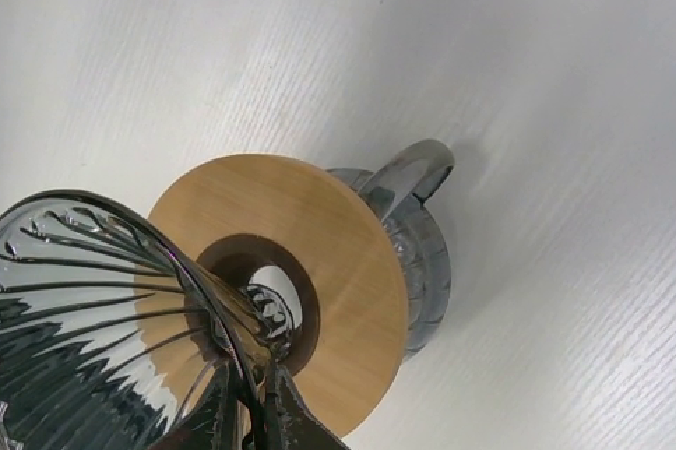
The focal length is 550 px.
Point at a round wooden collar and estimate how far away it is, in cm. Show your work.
Location: (239, 214)
Endpoints: (214, 160), (394, 374)
Span in the image = √((394 - 214)² + (374 - 160)²) = 280 px
Physical span ≈ 10.4 cm
Distance = focal length · physical span / span in the image = 550 · 10.4 / 280 = 20.4 cm
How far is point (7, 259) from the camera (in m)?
0.154
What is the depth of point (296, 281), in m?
0.203
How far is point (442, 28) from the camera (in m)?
0.255
